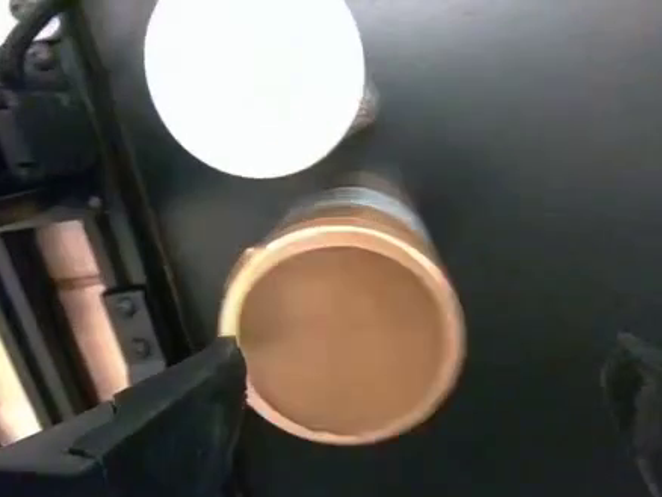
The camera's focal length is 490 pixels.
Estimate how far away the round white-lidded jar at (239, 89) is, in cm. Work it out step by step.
Real size ≈ 4.6 cm
Opposite edges: (148, 89), (365, 89)
Size in the image = 365 − 148 = 217 px
Depth = focal length × real size ÷ size in the image = 490 × 4.6 ÷ 217 = 10.4 cm
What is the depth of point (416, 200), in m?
0.224
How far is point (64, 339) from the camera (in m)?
0.228
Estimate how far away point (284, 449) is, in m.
0.282
